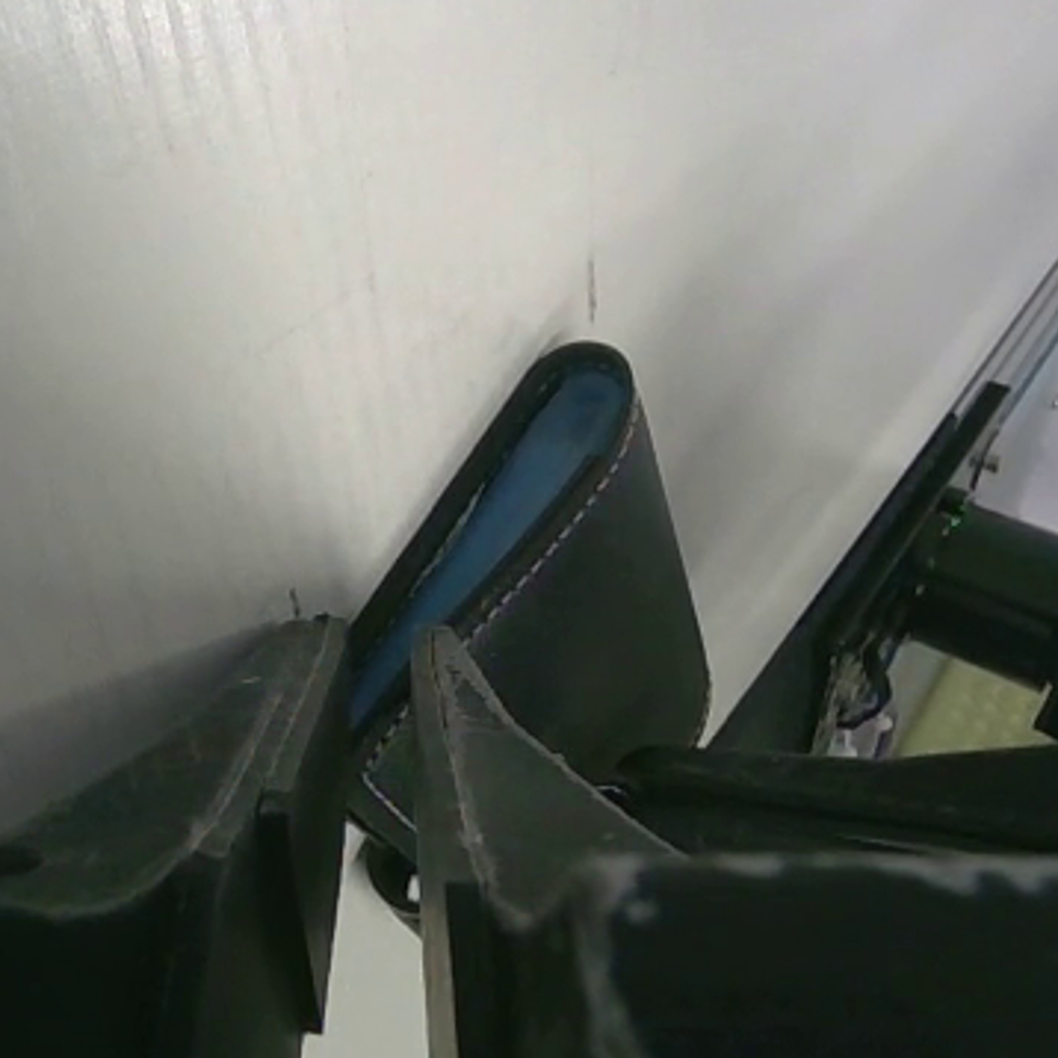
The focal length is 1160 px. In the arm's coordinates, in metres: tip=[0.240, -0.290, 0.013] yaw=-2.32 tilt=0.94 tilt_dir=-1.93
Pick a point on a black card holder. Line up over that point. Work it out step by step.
Black card holder: at (545, 557)
Going straight down, the gripper lands at: (332, 614)
Gap right in the picture ≈ 0.030 m
Gap up in the picture ≈ -0.001 m
Picture right, in the arm's axes = (cos(yaw), sin(yaw)) = (cos(-2.32), sin(-2.32)) = (-0.681, -0.732)
Picture up, in the arm's axes = (-sin(yaw), cos(yaw)) = (0.732, -0.681)
Move = gap right × picture right + gap up × picture up = 0.030 × (-0.681, -0.732) + (-0.001) × (0.732, -0.681) = (-0.021, -0.021) m
Goal = tip + move = (0.240, -0.290) + (-0.021, -0.021) = (0.219, -0.311) m
Distance to move = √((-0.021)² + (-0.021)²) = 0.030 m
Already lined up (within 0.02 m)? 0.030 ≥ 0.02, so no
